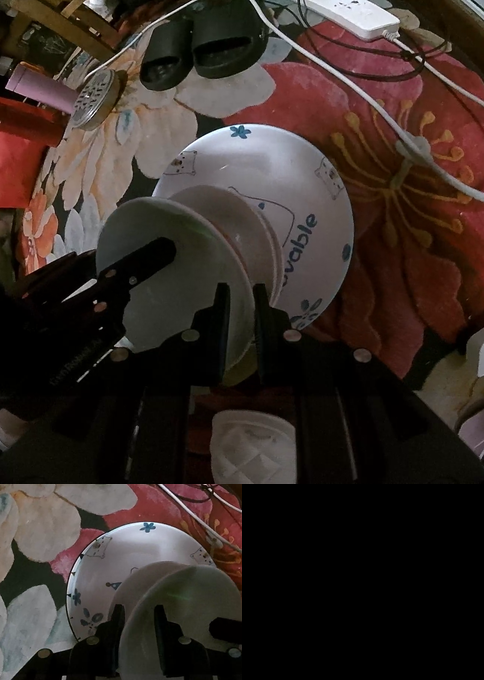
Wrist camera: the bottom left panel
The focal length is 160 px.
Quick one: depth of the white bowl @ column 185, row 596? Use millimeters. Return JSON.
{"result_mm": 135}
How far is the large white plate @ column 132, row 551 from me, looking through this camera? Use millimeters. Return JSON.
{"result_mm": 204}
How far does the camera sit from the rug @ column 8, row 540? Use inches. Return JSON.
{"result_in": 7.9}
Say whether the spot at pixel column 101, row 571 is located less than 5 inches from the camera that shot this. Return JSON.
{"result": false}
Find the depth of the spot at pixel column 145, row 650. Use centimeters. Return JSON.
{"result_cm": 12.8}
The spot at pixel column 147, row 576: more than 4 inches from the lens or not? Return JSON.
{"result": true}
